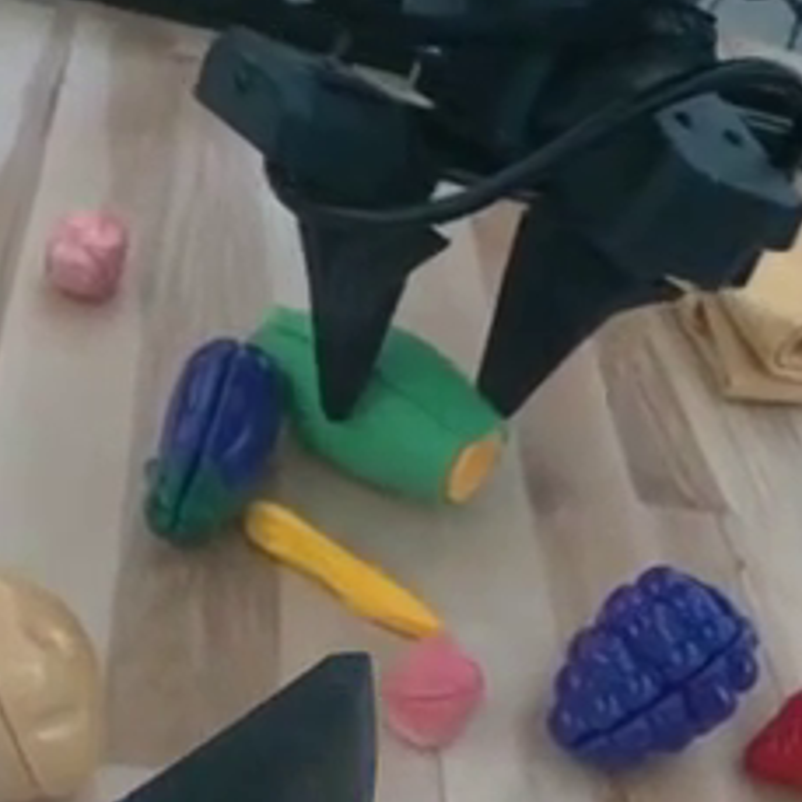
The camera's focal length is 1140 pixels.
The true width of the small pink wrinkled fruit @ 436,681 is 0.026 metres.
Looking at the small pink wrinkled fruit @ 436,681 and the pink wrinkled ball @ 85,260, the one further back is the pink wrinkled ball.
